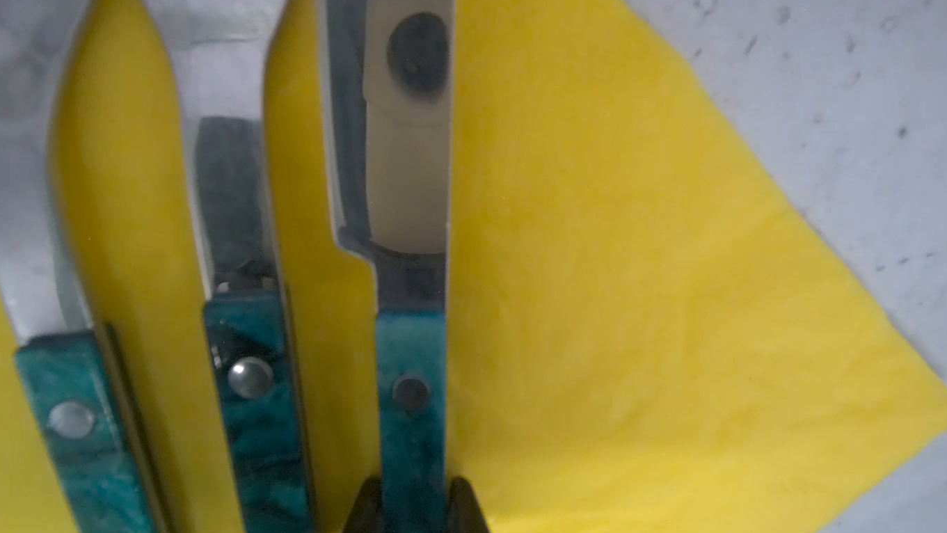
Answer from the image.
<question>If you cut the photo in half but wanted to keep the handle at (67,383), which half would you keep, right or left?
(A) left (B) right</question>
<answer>(A)</answer>
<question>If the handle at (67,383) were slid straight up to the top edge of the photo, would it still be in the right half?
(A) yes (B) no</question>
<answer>(B)</answer>
